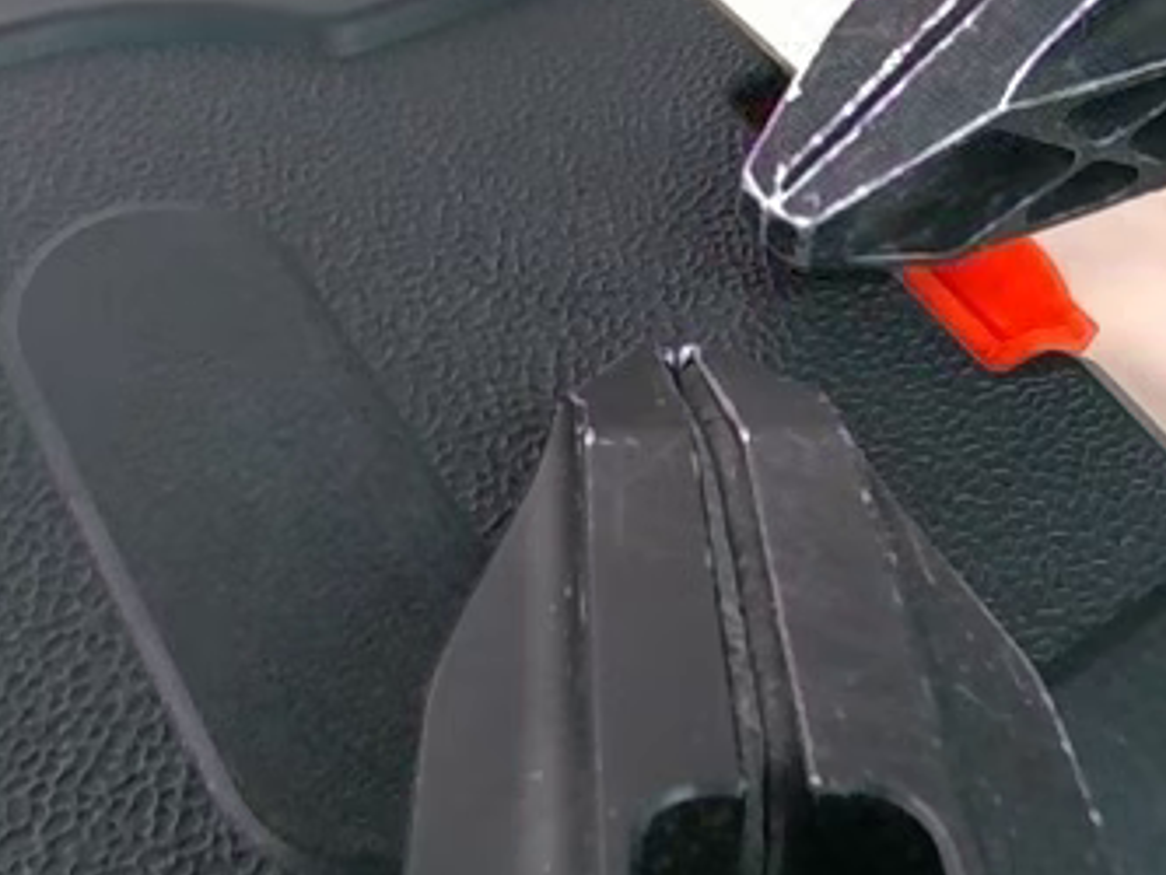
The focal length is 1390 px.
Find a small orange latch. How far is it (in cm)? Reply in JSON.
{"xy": [1003, 295], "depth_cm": 12.0}
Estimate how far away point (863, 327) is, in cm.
11.9
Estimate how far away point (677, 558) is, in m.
0.068
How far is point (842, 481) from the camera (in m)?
0.074
